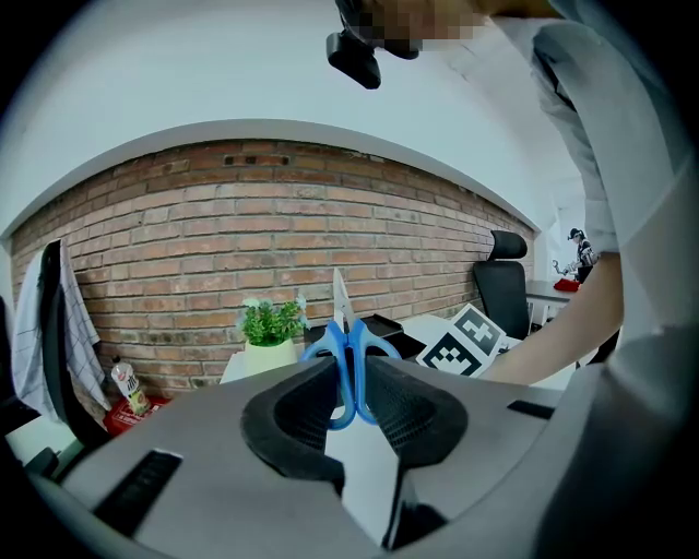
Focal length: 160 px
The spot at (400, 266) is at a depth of 69 centimetres.
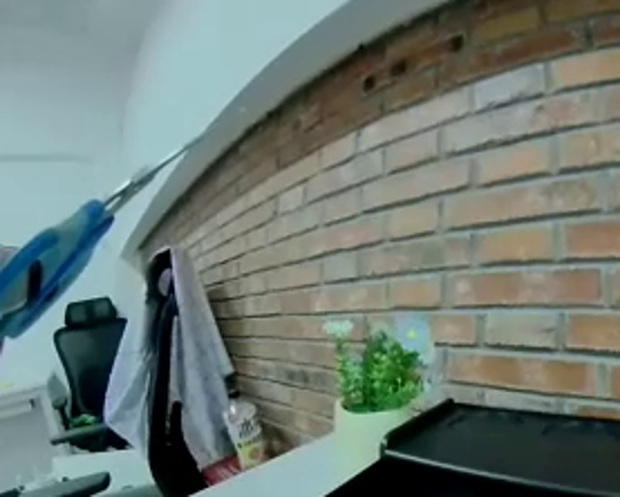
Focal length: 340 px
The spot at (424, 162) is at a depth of 56 centimetres.
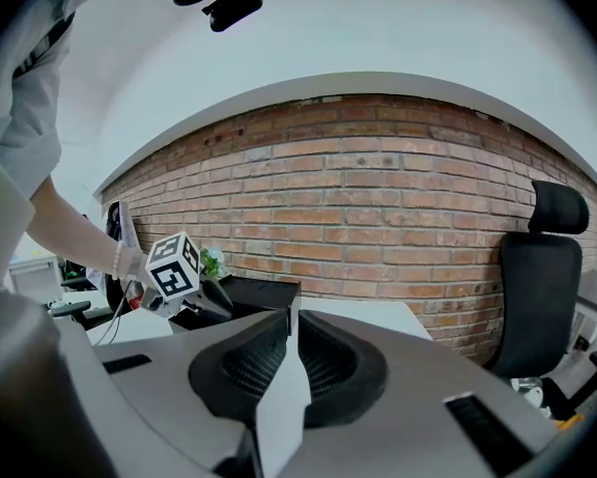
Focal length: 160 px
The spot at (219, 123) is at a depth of 57 centimetres.
